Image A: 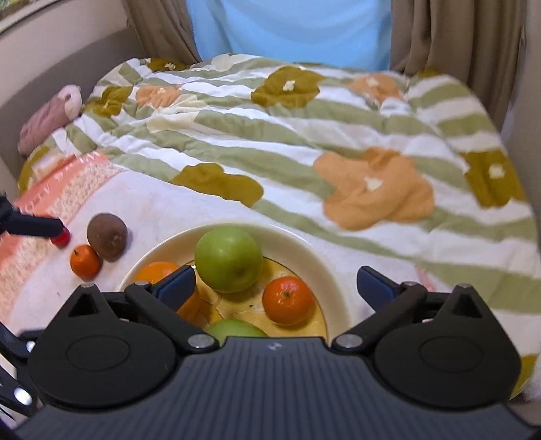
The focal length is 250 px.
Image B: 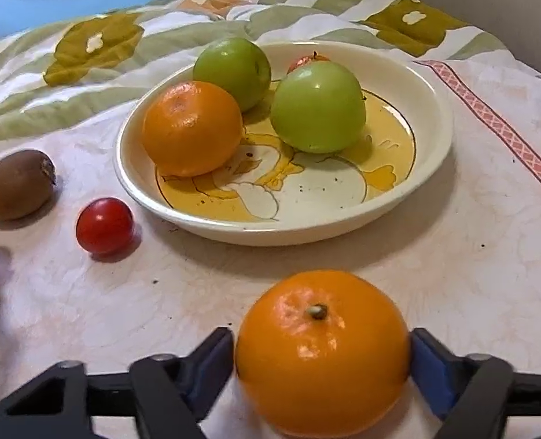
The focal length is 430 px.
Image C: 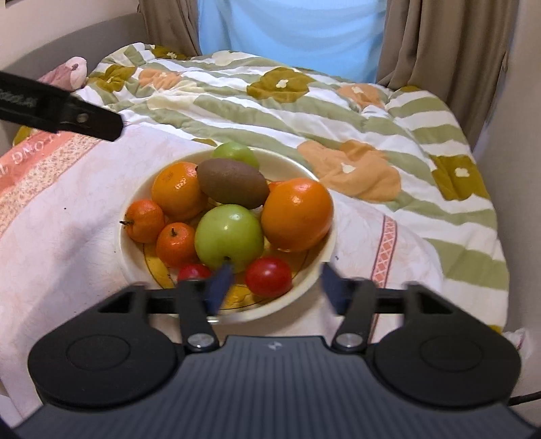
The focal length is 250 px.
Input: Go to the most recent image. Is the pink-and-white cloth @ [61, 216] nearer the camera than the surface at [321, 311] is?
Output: no
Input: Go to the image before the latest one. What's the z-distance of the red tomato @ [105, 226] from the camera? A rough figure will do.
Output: The red tomato @ [105, 226] is at a depth of 217 millimetres.
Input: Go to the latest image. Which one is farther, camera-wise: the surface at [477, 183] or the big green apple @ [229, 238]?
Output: Of the surface at [477, 183] and the big green apple @ [229, 238], the more remote from the camera is the surface at [477, 183].
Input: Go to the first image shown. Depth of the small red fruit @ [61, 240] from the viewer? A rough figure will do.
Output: The picture puts the small red fruit @ [61, 240] at a depth of 258 millimetres.
